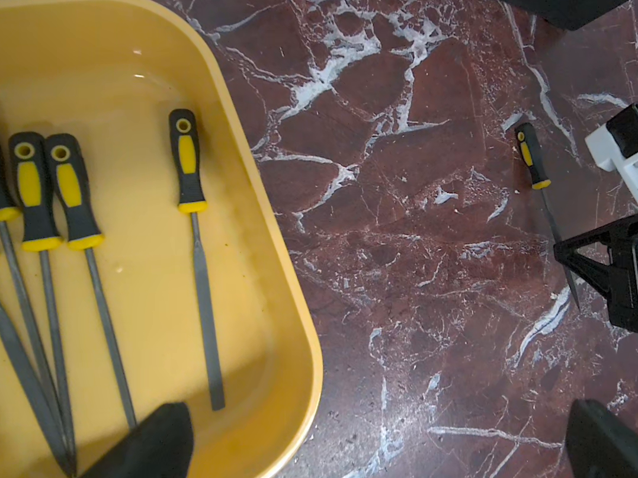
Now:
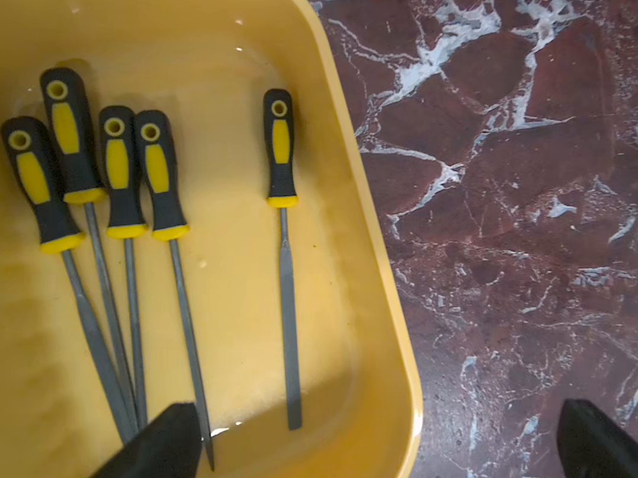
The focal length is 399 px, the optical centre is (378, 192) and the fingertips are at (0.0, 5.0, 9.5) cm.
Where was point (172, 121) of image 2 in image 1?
[81, 142]
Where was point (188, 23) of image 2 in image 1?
[92, 56]
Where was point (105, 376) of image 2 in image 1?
[26, 380]
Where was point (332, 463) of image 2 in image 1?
[251, 430]
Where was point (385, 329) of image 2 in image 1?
[291, 312]
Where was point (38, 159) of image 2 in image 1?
out of view
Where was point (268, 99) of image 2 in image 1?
[172, 118]
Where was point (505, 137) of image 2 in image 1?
[392, 140]
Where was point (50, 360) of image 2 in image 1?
out of view
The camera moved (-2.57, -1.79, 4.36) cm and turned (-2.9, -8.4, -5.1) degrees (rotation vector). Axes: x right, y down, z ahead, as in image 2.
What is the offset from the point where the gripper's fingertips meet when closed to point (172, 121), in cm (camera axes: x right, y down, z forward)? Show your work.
In image 1: (81, 142)
Lens distortion: small
Corrected for the turn = (81, 142) rotated by (2.9, 8.4, 5.1) degrees = (167, 105)
Disparity in y = 105 − 121 = -16 px
Pixels from centre = 105 − 192 = -87 px
Depth = (focal length × move down − pixels from centre × move ahead) / disparity = (399 × (-1.79) − (-87) × 4.36) / (-16) = (-714.21 − (-379.32)) / (-16) = -334.89 / (-16) = 20.9 cm
Right of the camera ≈ -10.8 cm
Down from the camera ≈ -3.5 cm
Offset = (right, down, depth) − fingertips = (-10.8, -3.5, 20.9) − (0.0, 5.0, 9.5) = (-10.8, -8.5, 11.4) cm
Would closing now pinch that exact spot? no
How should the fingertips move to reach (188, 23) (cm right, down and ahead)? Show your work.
In image 1: (92, 56)
Lens distortion: small
Corrected for the turn = (92, 56) rotated by (2.9, 8.4, 5.1) degrees = (181, 25)
Disparity in x = 181 − 188 = -7 px, too small to triangulate
Depth by eye ≈ 20.5 cm
Right of the camera ≈ -9.8 cm
Down from the camera ≈ -8.1 cm
Offset = (right, down, depth) − fingertips = (-9.8, -8.1, 20.5) − (0.0, 5.0, 9.5) = (-9.8, -13.1, 11.0) cm
Would closing now pinch that exact spot? no
